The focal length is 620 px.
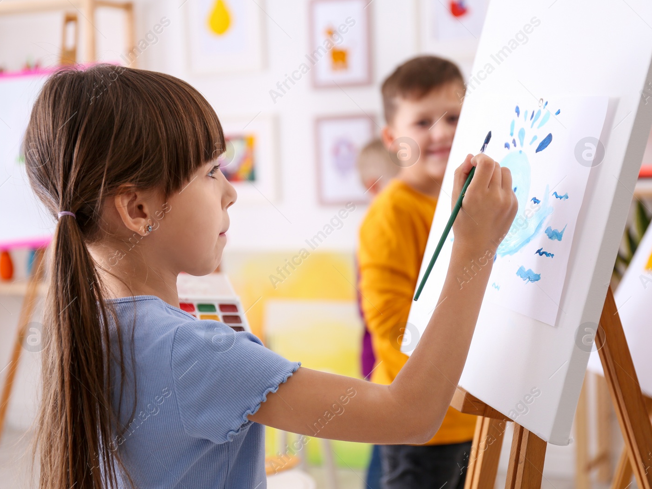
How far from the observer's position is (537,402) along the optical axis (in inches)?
29.5

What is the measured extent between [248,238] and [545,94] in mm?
2159

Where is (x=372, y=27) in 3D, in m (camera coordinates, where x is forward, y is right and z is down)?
(2.62, 0.20, -0.92)

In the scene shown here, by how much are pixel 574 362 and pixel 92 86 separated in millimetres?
649

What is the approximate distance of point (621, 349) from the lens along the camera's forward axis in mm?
766

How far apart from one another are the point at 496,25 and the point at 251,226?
1.99 m

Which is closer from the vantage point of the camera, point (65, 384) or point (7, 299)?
point (65, 384)

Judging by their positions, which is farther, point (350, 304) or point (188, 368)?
point (350, 304)

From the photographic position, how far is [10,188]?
2.51 meters

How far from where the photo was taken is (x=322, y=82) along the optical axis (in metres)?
2.72

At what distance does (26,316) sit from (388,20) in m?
1.89

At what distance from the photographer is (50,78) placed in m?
0.77

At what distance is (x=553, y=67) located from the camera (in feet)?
2.77

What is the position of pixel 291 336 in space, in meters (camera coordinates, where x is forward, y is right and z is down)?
(2.74, -0.15, 0.41)

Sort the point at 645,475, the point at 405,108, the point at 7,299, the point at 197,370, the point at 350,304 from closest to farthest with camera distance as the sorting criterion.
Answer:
the point at 197,370, the point at 645,475, the point at 405,108, the point at 350,304, the point at 7,299

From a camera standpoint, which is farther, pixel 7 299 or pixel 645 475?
pixel 7 299

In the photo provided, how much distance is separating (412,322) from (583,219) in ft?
1.31

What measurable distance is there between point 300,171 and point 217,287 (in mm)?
1694

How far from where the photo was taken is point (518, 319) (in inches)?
32.5

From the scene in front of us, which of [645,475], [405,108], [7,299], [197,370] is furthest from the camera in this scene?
[7,299]

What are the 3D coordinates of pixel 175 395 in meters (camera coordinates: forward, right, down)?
(0.66, -0.16, 0.16)

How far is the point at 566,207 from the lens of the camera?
770 millimetres

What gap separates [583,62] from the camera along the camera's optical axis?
79 centimetres
